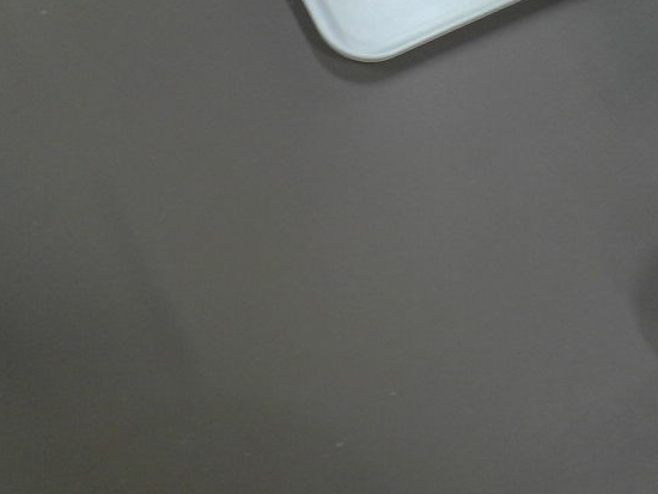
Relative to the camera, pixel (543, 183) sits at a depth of 13.4 inches.
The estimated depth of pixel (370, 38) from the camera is 13.6 inches.
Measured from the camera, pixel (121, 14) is 13.5 inches away.
